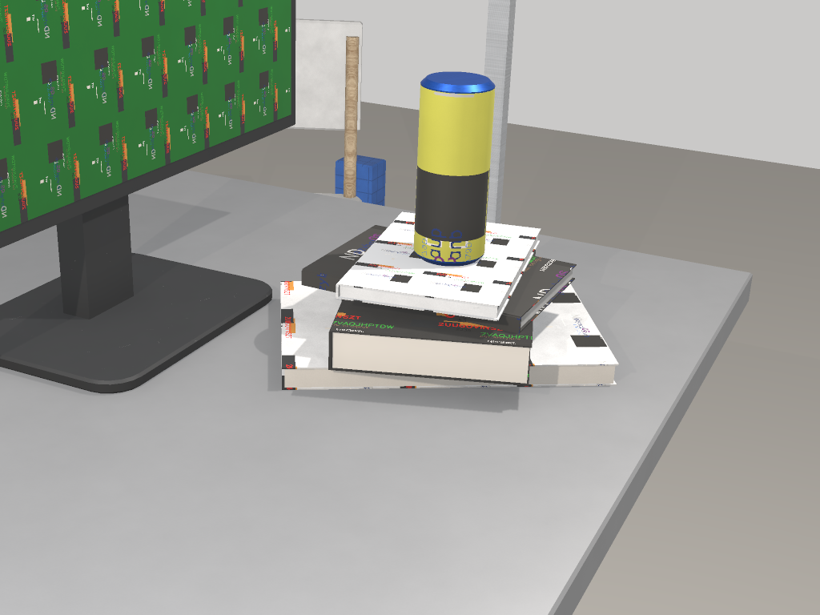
(1) Report the depth value at the book at pixel x=437, y=284. In inches, please. Just the number.
Solution: 33.8
(2) Please tell me whether the surface at x=138, y=250 or the can at pixel x=453, y=167 is farther from the camera.
Solution: surface at x=138, y=250
(3) At what distance from the camera does the surface at x=582, y=260 appear in inches? Just the number.
Solution: 44.1
(4) Which is at a greater distance from the camera, the surface at x=10, y=480 or the surface at x=61, y=152?
Solution: surface at x=61, y=152
(5) What's the distance from my viewpoint to the surface at x=277, y=287 in inches? Just the number.
Solution: 40.6
